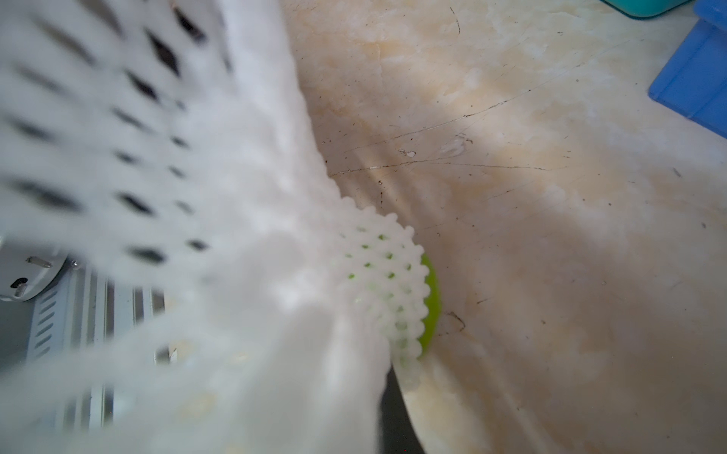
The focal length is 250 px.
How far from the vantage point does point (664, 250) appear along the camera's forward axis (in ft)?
0.483

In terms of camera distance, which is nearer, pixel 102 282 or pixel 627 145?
pixel 627 145

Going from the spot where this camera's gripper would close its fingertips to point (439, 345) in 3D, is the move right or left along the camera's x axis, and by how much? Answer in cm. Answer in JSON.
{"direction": "right", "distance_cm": 4.5}

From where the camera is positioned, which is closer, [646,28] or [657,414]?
[657,414]

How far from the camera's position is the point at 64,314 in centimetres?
24.0

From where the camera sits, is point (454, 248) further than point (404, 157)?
No

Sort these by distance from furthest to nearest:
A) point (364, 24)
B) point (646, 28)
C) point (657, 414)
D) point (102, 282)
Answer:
point (364, 24)
point (102, 282)
point (646, 28)
point (657, 414)

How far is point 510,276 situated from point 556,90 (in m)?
0.154

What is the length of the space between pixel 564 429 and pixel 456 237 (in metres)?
0.108

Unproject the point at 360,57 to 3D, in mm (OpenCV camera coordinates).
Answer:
(-6, -176, 290)

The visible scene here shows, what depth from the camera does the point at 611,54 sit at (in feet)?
0.685

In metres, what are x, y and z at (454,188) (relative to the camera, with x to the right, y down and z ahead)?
(0.068, -0.025, 0.196)

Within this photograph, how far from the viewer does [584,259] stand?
0.155m

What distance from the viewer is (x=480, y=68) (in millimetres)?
238

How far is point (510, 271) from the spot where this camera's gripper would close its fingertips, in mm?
116

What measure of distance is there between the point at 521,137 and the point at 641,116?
0.258ft

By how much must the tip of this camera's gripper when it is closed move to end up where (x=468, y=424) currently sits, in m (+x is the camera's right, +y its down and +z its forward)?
(0.055, 0.051, 0.043)

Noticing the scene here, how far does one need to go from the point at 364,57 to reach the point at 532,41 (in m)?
0.166

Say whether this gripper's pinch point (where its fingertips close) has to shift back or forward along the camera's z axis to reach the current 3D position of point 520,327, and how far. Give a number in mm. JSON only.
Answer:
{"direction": "forward", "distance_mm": 54}

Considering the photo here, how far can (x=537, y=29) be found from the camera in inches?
9.44

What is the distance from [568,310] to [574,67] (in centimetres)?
19.0

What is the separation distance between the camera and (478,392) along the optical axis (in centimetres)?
14.2

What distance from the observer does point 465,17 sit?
0.891 ft

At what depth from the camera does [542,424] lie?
13.1cm

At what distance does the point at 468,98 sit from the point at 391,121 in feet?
0.231

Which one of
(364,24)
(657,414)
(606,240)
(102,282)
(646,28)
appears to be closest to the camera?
(657,414)

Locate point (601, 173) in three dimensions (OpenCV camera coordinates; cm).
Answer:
(16.1, -3.1, 17.3)
